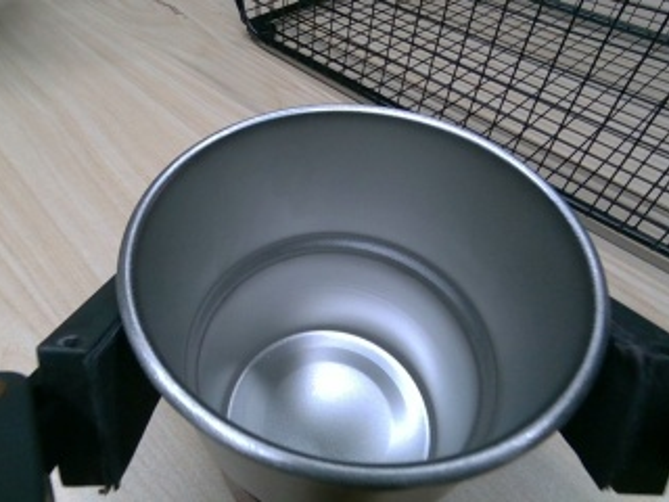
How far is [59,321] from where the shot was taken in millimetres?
154

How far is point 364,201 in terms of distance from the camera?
10.1 cm

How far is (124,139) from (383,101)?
0.140 meters

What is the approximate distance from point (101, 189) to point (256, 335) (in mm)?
129

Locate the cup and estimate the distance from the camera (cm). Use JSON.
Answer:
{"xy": [356, 314], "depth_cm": 12.3}

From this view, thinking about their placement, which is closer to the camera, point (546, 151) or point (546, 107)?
point (546, 151)

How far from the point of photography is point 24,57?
27.5 cm

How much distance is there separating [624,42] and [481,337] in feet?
1.073

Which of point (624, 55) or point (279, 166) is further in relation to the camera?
point (624, 55)

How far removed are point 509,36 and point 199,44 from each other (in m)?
0.214

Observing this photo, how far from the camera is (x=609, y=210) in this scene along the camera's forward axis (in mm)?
213

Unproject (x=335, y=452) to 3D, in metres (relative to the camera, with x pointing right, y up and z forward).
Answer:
(0.000, -0.047, 0.106)

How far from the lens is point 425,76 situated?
25.8 cm

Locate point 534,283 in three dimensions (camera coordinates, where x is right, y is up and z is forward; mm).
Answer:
(34, -5, 80)

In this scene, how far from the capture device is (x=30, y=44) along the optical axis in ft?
0.940

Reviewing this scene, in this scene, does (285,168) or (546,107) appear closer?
(285,168)

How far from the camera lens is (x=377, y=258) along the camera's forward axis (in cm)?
11.1

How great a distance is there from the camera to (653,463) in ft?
0.219
